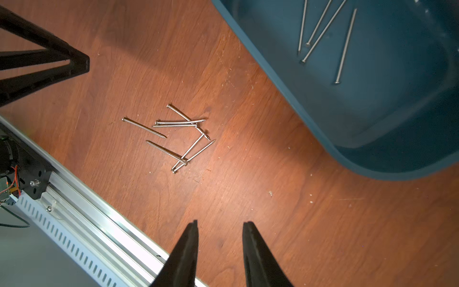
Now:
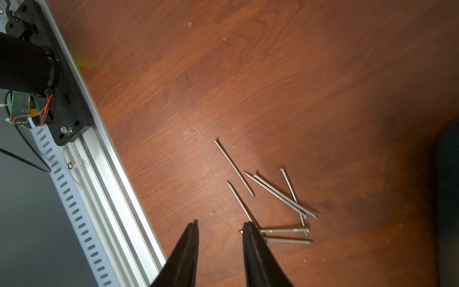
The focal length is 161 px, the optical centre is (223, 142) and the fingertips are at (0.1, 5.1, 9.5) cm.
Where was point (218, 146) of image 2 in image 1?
[129, 121]
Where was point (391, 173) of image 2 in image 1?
[226, 59]
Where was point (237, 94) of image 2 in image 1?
[122, 80]
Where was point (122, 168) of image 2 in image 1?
[84, 185]
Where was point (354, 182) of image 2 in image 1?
[212, 81]
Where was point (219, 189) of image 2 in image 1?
[145, 150]
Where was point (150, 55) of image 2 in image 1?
[64, 95]
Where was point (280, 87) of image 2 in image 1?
[141, 58]
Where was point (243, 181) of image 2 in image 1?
[154, 133]
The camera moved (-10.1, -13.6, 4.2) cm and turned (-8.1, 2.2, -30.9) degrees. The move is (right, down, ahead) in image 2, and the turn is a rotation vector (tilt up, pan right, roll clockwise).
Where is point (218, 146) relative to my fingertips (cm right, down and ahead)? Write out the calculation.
Same point in image 1: (129, 121)
Lens distortion: small
Corrected for the turn = (129, 121) rotated by (8.1, -2.2, 30.9) degrees = (148, 46)
Parallax in y = 46 - 146 = -100 px
Pixels from centre = 46 - 142 = -96 px
Depth = (focal length * move down - pixels from centre * move ahead) / parallax = (161 * (-13.6) - (-96) * 4.2) / (-100) = (-2189.6 - (-403.2)) / (-100) = -1786.4 / (-100) = 17.9 cm
Right of the camera = (x - centre x) * depth / focal length = (218 - 223) * 17.9 / 161 = -0.6 cm
Down from the camera = (y - centre y) * depth / focal length = (146 - 142) * 17.9 / 161 = 0.4 cm
From the fingertips = (right, down, depth) - fingertips = (-0.6, 0.4, 17.9) - (0.1, 5.1, 9.5) = (-0.7, -4.7, 8.4) cm
Between the fingers? no
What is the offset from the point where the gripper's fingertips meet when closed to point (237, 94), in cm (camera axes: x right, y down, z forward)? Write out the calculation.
Same point in image 1: (122, 80)
Lens distortion: small
Corrected for the turn = (122, 80) rotated by (8.1, -2.2, 30.9) degrees = (162, 0)
Parallax in y = 0 - 94 = -94 px
Pixels from centre = 0 - 142 = -142 px
Depth = (focal length * move down - pixels from centre * move ahead) / parallax = (161 * (-13.6) - (-142) * 4.2) / (-94) = (-2189.6 - (-596.4)) / (-94) = -1593.2 / (-94) = 16.9 cm
Right of the camera ≈ 1.5 cm
Down from the camera ≈ -4.6 cm
From the fingertips = (right, down, depth) - fingertips = (1.5, -4.6, 16.9) - (0.1, 5.1, 9.5) = (1.4, -9.7, 7.4) cm
Between the fingers? no
